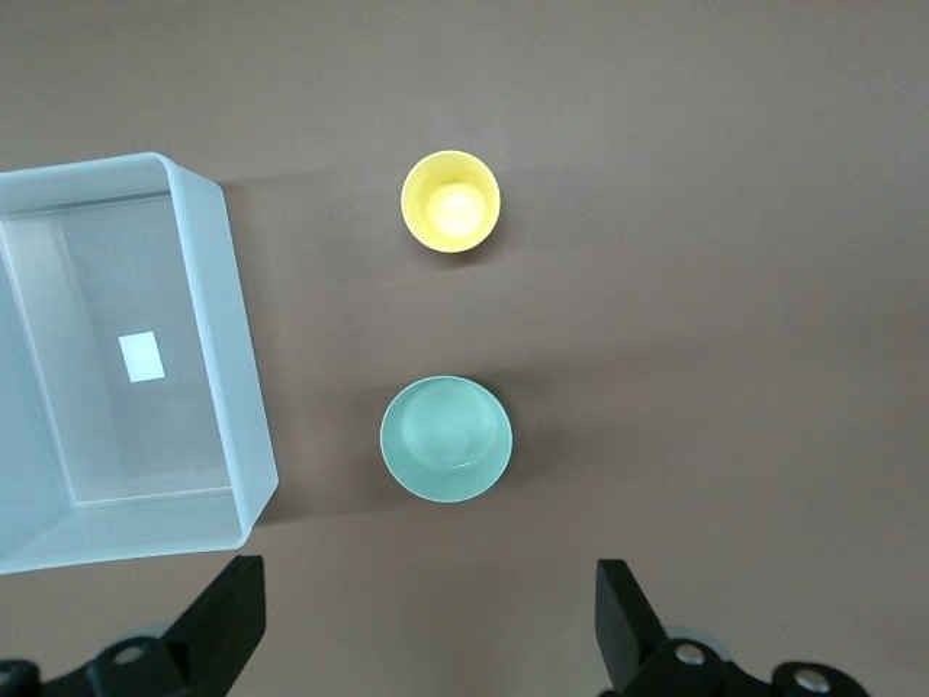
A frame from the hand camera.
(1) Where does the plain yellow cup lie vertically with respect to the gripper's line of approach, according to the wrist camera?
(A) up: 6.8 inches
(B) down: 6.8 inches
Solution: (A) up: 6.8 inches
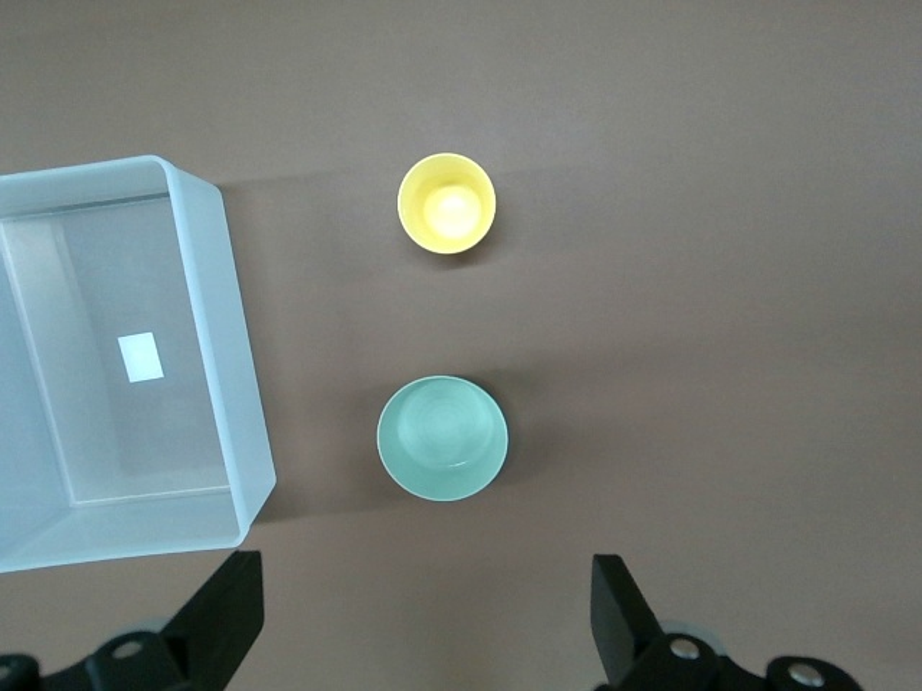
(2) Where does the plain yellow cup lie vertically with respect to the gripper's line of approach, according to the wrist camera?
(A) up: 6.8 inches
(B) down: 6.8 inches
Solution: (A) up: 6.8 inches
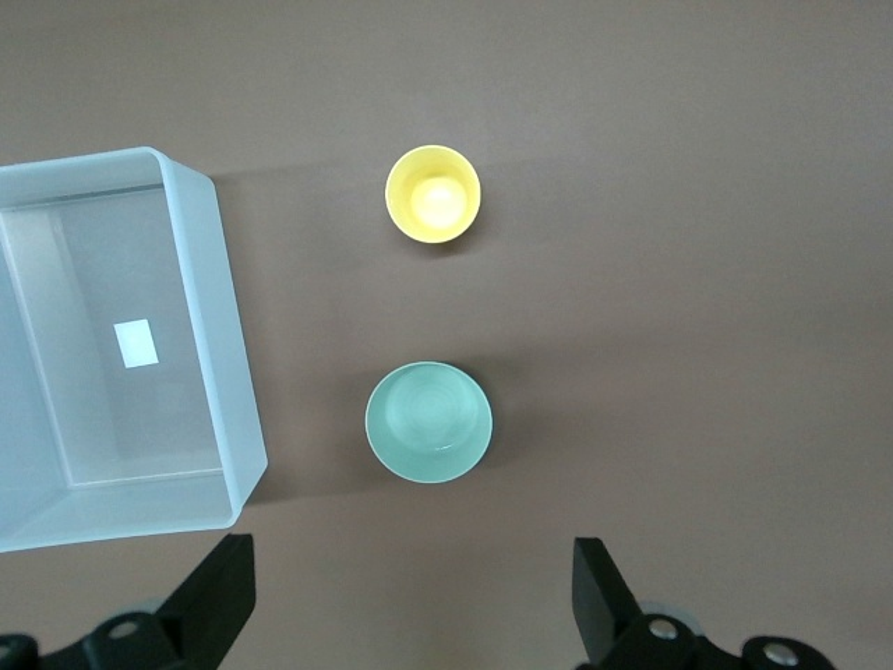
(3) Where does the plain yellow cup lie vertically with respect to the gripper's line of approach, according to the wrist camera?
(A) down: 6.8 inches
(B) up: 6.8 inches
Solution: (B) up: 6.8 inches
